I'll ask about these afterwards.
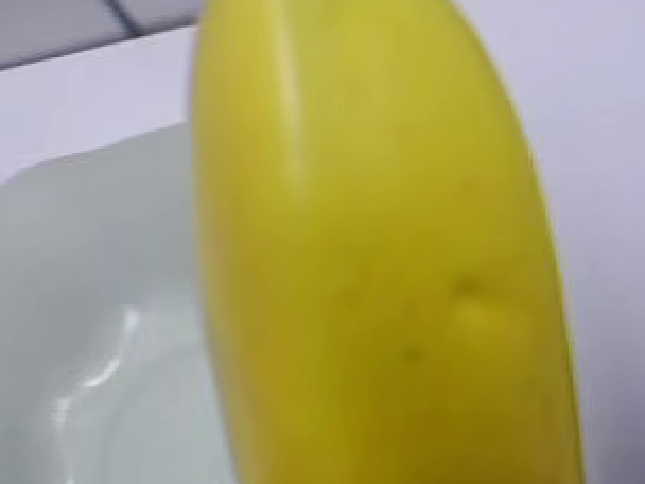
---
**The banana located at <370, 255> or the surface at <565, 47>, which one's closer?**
The banana located at <370, 255>

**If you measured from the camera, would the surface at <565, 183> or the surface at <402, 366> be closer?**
The surface at <402, 366>

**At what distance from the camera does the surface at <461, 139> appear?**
Approximately 8.6 centimetres

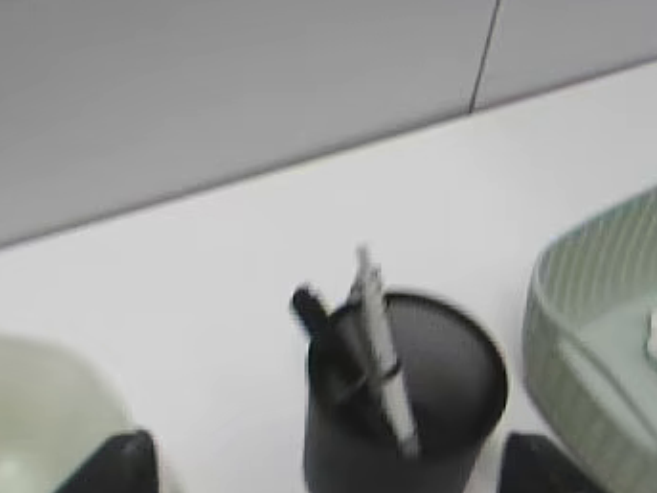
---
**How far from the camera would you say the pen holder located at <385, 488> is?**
Approximately 36.7 centimetres

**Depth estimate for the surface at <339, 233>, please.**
Approximately 54.6 centimetres

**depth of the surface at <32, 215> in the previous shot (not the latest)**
Approximately 34.8 centimetres

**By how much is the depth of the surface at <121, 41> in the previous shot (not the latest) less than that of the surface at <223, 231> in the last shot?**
10.8 centimetres

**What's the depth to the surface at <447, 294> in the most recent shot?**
Approximately 52.4 centimetres

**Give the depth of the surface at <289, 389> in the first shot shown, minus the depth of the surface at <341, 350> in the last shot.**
-29.7 centimetres

